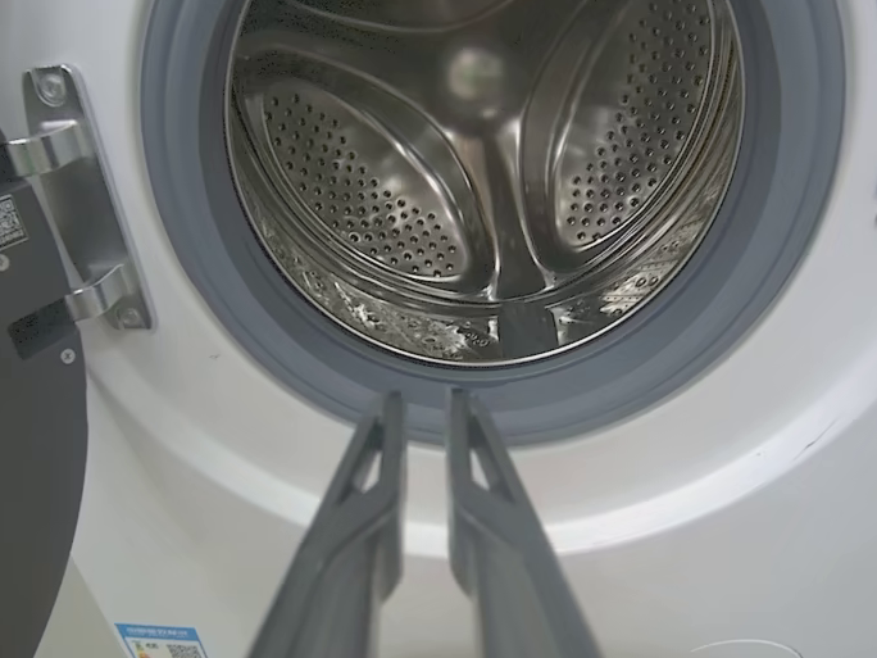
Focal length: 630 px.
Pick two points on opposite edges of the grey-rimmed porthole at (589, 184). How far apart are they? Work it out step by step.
Actual size ≈ 34.3 cm
Edges: (153, 184), (828, 184)
Size in the image = 828 − 153 = 675 px
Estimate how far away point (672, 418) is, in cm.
39.1
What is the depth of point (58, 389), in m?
0.318
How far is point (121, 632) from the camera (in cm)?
51.4
